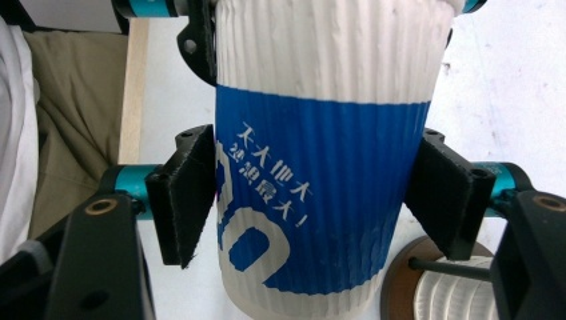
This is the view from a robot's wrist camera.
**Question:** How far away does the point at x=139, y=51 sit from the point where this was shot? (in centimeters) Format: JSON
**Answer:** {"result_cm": 21.3}

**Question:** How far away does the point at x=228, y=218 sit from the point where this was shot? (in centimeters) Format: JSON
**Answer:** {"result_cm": 8.4}

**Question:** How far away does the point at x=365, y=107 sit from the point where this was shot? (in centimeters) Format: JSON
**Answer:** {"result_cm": 6.1}

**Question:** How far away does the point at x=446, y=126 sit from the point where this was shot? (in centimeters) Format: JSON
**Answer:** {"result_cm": 25.0}

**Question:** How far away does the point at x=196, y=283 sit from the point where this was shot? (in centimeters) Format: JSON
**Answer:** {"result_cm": 18.5}

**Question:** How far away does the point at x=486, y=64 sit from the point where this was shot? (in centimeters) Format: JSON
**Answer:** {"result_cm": 27.6}

